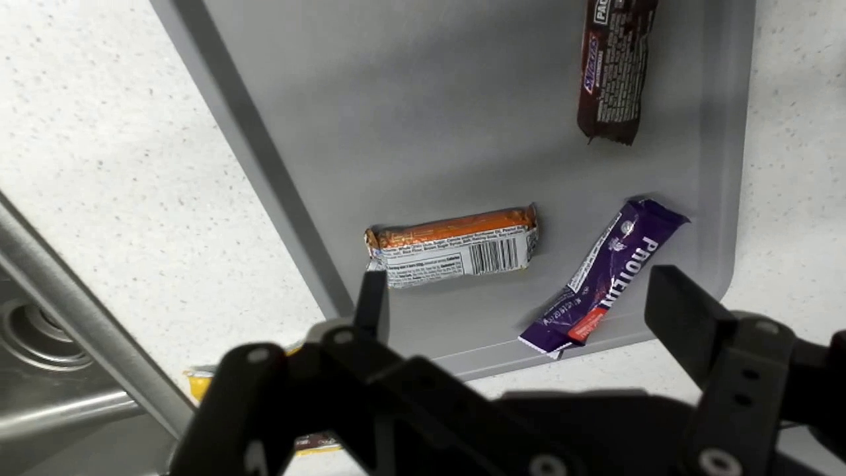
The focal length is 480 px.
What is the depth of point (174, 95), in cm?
29.1
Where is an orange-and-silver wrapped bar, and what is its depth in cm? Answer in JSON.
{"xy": [457, 247], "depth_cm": 32.5}
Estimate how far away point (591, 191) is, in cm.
33.5
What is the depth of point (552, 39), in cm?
27.9
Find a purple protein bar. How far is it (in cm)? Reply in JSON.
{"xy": [605, 277], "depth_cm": 34.8}
